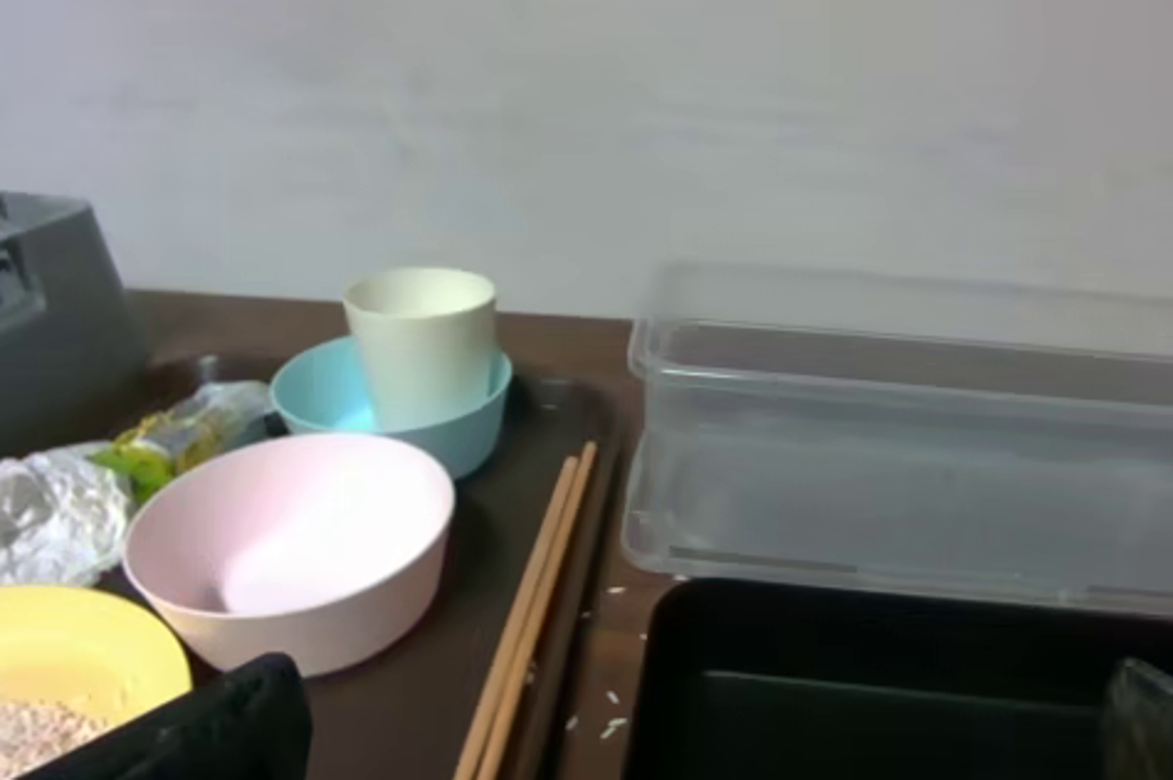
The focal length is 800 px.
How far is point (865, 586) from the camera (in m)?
0.359
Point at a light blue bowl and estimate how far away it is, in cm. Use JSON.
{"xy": [317, 386], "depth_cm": 42.4}
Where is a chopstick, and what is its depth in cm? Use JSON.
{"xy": [586, 465], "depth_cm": 42.7}
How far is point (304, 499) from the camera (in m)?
0.350
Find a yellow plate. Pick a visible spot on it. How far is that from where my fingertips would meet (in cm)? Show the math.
Where the fingertips would meet: at (689, 730), depth ≈ 9.5 cm
Yellow plate: at (25, 645), depth ≈ 29.9 cm
Ahead = object depth - fingertip depth = 29.9 - 9.5 = 20.4 cm
Right of the fingertips ≈ -25.0 cm
Down from the fingertips ≈ 4.4 cm
Straight-line distance = √(ahead² + right² + down²) = √(20.4² + (-25.0)² + 4.4²) = 32.6 cm
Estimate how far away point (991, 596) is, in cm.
35.8
